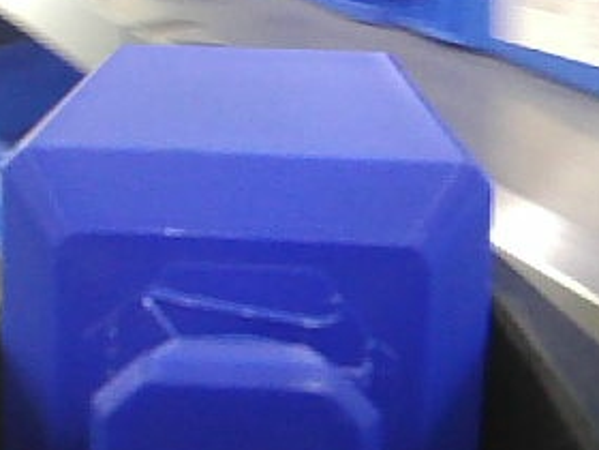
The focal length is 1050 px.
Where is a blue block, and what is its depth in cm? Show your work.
Position in the image: (247, 260)
Opposite edges: (3, 333), (484, 333)
Size in pixels = 484 - 3 = 481 px
Actual size ~ 4.4 cm
Depth = focal length * actual size / size in pixels = 1050 * 4.4 / 481 = 9.6 cm
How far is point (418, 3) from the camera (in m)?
0.77
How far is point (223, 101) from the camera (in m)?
0.12
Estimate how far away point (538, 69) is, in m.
0.67
